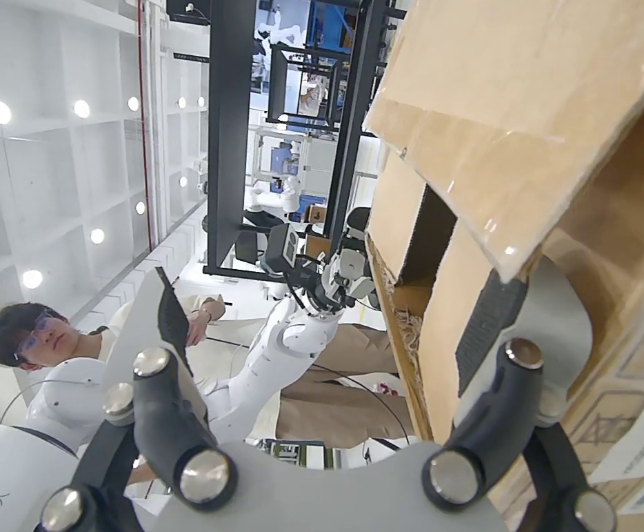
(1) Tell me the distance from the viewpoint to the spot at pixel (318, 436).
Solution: It's roughly 892 millimetres from the lens.
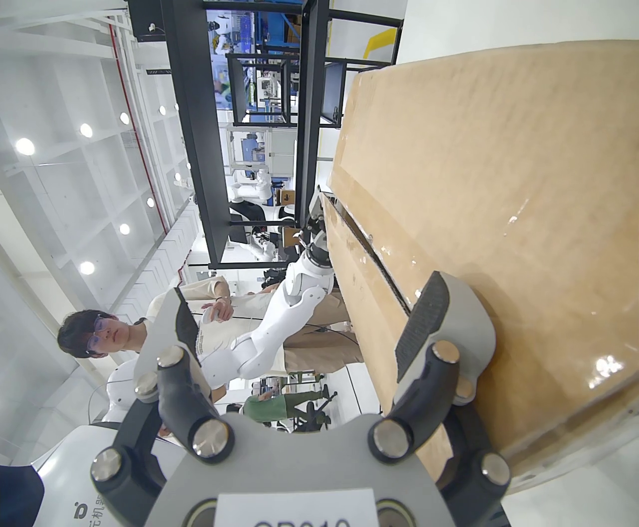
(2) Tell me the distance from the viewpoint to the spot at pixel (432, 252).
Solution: It's roughly 118 millimetres from the lens.
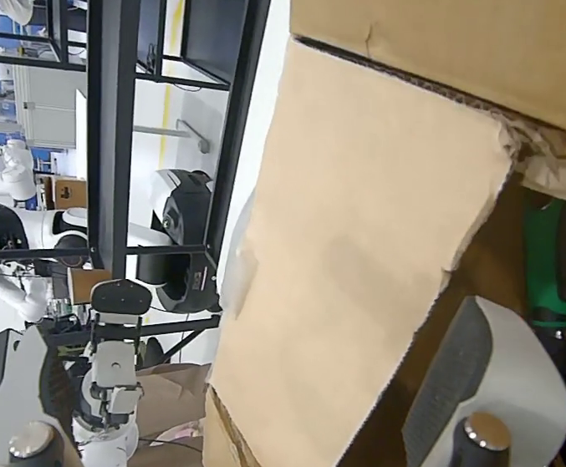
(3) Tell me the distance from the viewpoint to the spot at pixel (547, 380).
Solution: It's roughly 76 millimetres from the lens.
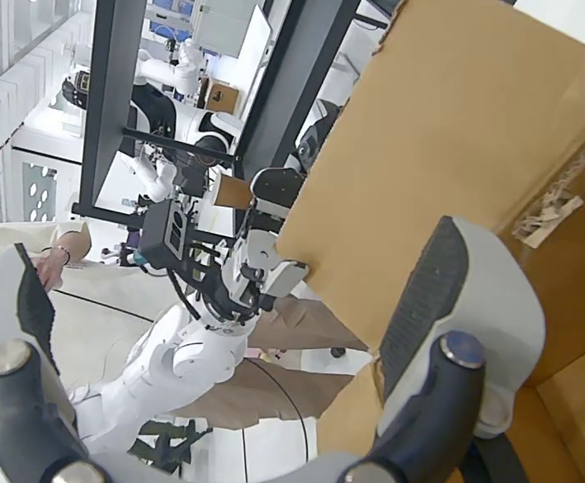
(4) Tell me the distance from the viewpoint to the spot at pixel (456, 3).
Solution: It's roughly 196 millimetres from the lens.
